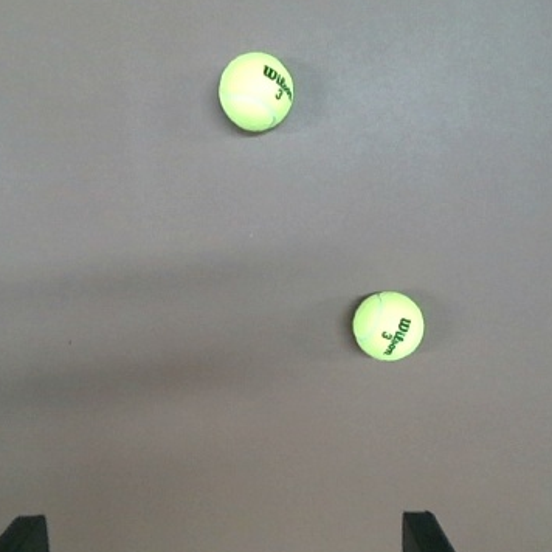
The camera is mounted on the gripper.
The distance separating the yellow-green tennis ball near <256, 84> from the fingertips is 43.7 centimeters.
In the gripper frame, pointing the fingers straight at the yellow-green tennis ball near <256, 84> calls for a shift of 0.6 centimeters right and 20.9 centimeters up.
